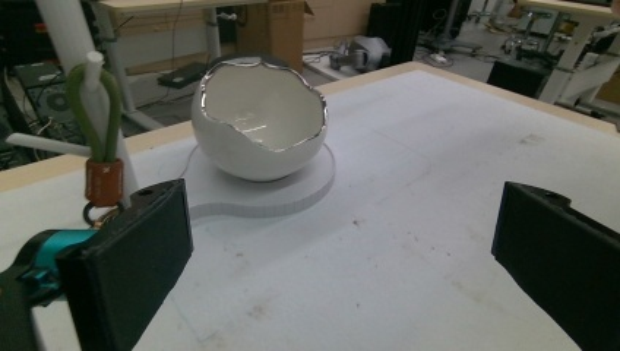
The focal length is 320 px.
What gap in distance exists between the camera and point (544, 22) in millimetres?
3418

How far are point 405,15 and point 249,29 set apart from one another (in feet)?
3.722

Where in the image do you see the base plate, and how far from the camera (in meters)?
[307, 192], 0.327 meters

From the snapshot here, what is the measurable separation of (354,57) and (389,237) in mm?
2390

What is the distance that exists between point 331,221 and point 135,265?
25.8 centimetres

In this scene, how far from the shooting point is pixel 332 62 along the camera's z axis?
2.640 meters

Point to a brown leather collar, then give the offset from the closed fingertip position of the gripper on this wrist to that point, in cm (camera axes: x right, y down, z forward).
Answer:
[104, 182], offset (-15.2, -0.3, 10.5)

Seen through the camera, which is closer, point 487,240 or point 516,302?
point 516,302

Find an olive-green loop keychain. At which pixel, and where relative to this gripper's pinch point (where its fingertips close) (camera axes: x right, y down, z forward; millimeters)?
(97,117), offset (-154, -47, 100)

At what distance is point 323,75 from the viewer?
2512 millimetres

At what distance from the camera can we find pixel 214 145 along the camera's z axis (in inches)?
11.24

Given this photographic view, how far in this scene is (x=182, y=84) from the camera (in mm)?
2169

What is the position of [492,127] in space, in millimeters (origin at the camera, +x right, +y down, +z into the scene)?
(296, -78, 514)

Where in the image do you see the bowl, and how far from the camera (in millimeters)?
(259, 125), 366 millimeters

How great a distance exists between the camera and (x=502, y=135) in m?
0.494

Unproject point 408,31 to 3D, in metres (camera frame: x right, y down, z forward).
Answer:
(0.541, -0.794, 1.739)

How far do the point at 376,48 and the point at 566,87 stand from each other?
1.207 meters

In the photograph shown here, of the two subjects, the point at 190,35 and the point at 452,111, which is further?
the point at 190,35

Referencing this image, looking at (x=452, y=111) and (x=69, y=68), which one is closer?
(x=69, y=68)

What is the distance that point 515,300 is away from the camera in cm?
25.3

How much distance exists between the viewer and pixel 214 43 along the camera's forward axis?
1.906 meters
